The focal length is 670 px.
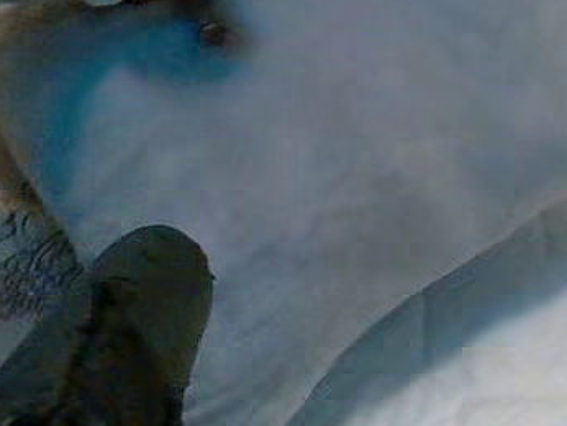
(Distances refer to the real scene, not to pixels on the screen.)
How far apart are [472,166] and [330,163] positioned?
80mm

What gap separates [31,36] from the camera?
1.090ft

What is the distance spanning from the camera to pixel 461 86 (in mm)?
328

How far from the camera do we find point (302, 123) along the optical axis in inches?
11.98

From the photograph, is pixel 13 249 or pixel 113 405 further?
pixel 13 249

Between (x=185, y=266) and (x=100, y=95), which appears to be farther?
(x=100, y=95)

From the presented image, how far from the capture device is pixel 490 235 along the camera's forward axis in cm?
34.7

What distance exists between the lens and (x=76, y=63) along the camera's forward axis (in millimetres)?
314

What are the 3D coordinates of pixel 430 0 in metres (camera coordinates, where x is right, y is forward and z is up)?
(0.073, 0.325, 0.106)

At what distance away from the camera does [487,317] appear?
1.301 feet

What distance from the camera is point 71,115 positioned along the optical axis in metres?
0.312

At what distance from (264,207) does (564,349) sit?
7.90 inches

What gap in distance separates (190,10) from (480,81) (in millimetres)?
147

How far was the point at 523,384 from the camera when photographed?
0.350 m

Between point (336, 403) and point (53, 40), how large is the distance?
23.3 cm

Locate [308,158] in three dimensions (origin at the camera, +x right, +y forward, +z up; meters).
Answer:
(0.012, 0.303, 0.025)

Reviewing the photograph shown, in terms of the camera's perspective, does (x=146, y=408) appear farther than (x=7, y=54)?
No

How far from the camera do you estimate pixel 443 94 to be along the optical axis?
32.5 centimetres

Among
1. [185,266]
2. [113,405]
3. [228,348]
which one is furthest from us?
[228,348]

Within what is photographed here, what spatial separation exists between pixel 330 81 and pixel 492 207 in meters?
0.111

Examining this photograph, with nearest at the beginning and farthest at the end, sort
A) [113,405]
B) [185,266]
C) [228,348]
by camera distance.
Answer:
[113,405], [185,266], [228,348]

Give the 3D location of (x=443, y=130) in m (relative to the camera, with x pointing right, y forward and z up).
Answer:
(0.080, 0.325, 0.041)

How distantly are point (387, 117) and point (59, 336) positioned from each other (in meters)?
0.261
